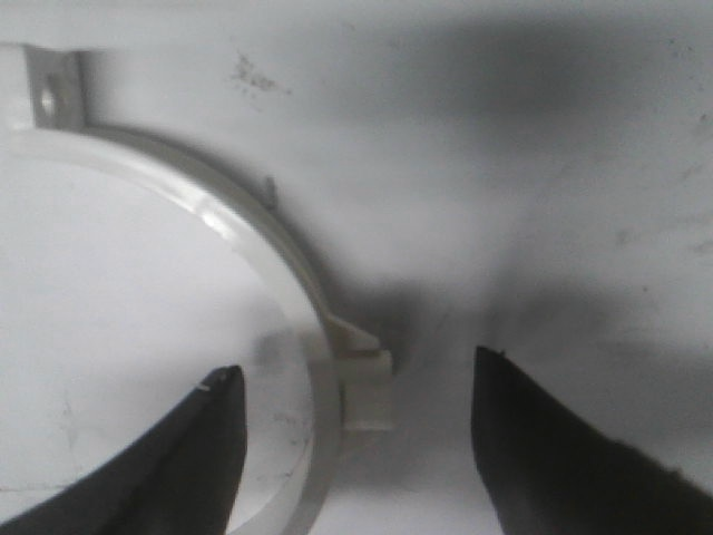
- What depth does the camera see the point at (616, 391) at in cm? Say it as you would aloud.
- fifteen centimetres
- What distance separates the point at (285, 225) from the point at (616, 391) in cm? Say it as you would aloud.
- ten centimetres
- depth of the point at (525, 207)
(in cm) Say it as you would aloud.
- fourteen centimetres
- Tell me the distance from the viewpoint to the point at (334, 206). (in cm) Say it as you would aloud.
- thirteen centimetres
